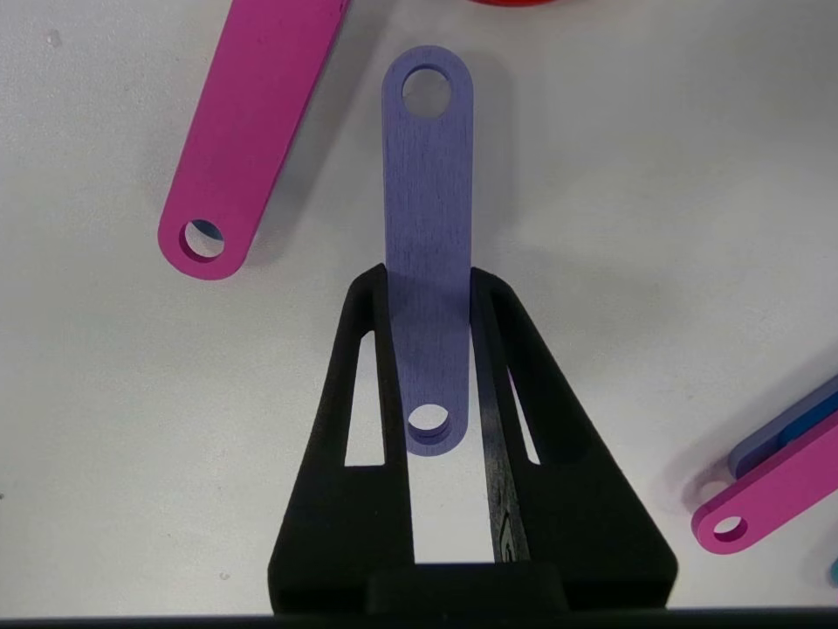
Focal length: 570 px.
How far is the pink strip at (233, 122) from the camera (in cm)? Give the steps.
Real size ≈ 2.0 cm
Opposite edges: (197, 108), (289, 146)
Size in pixels = √((289 − 197)² + (146 − 108)²) = 100 px
Distance = focal length × real size ÷ size in pixels = 570 × 2.0 ÷ 100 = 11.4 cm
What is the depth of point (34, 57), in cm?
11.8
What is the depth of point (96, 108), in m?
0.123
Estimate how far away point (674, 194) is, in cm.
13.2
